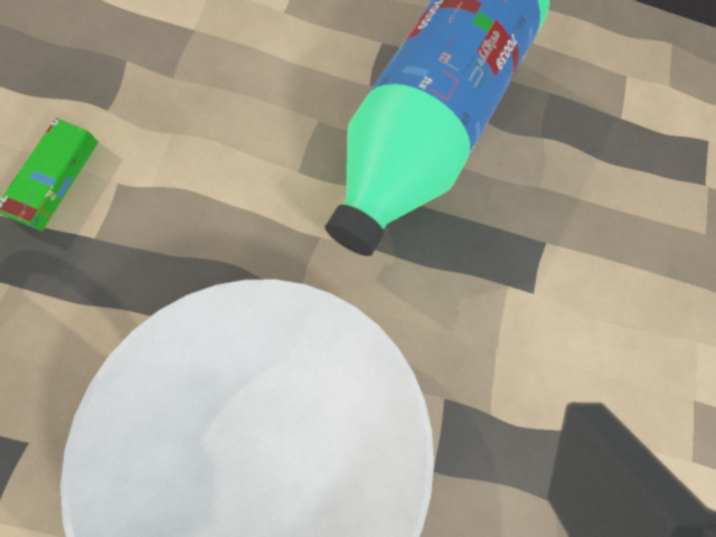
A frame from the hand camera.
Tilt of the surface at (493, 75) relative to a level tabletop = 42 degrees
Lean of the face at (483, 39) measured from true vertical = 77 degrees
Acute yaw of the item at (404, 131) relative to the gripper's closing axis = 61 degrees
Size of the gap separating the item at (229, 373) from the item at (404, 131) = 3.0 cm
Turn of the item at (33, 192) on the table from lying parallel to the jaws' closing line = 70 degrees
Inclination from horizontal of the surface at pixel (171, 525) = 34 degrees
